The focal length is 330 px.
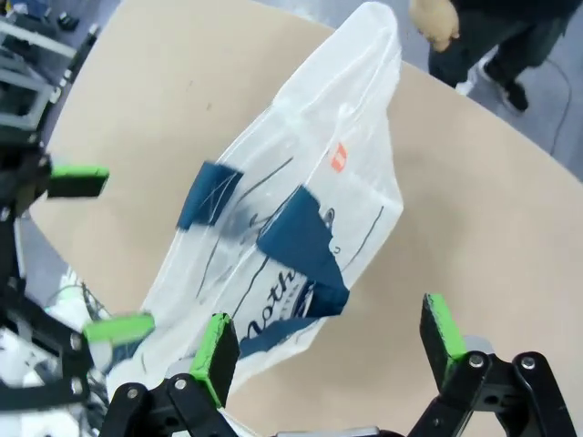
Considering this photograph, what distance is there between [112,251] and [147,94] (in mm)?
311

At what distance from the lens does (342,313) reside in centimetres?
43.1

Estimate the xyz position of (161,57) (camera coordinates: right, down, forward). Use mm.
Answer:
(-241, -332, 560)

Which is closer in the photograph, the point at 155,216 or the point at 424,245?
the point at 424,245

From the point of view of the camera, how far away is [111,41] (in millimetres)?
620

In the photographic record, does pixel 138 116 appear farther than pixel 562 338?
Yes

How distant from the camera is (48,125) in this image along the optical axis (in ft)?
5.862

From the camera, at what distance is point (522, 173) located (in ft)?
1.152

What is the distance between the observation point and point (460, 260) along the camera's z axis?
1.249 feet

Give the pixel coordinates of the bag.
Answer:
(301, 228)

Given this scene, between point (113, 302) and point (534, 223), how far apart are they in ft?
2.347

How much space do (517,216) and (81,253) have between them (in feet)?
2.566

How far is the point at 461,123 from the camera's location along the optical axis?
38.1 centimetres

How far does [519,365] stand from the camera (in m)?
0.072

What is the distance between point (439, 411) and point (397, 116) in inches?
16.27

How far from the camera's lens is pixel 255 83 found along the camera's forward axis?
48.8 centimetres

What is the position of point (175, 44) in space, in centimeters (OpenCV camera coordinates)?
(-21.2, -35.4, 55.0)

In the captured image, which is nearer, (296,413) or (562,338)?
(562,338)
